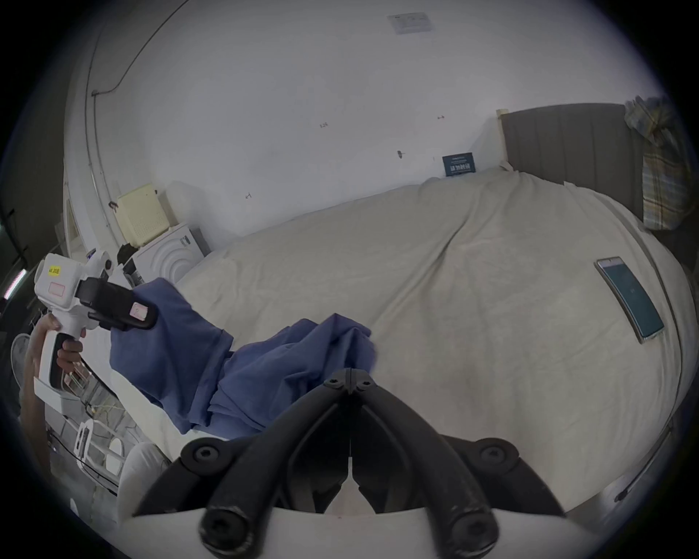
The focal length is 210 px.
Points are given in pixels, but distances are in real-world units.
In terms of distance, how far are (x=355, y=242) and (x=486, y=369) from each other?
16.29 inches

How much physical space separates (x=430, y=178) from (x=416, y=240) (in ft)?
2.543

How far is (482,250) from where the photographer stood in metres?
0.305

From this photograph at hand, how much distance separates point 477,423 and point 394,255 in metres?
0.320

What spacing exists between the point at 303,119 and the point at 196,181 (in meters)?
0.984

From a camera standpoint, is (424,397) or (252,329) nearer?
(424,397)

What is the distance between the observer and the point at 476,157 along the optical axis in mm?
858

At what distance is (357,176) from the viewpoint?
105.6 cm

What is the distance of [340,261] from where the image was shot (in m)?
0.454

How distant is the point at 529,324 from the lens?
17.4 centimetres

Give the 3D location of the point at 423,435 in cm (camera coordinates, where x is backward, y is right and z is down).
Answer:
(-5.2, 2.4, 5.0)

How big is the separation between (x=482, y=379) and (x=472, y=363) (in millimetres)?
22

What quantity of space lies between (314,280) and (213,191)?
139.1cm

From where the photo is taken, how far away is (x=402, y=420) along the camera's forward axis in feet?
0.200

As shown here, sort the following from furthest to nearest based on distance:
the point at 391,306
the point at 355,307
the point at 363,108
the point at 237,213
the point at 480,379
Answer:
the point at 237,213
the point at 363,108
the point at 355,307
the point at 391,306
the point at 480,379

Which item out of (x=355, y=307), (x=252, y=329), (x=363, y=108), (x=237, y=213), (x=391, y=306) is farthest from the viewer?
(x=237, y=213)

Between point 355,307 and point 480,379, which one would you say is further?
point 355,307

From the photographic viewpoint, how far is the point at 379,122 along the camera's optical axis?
0.869 m

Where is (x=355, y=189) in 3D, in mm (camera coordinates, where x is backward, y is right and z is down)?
(-1101, 32, -510)

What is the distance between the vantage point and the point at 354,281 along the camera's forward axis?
1.220 feet

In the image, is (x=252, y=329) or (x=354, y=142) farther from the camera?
(x=354, y=142)

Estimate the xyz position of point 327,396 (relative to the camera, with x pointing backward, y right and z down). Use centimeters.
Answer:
(-7.9, -0.9, 5.0)

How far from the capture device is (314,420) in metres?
0.063
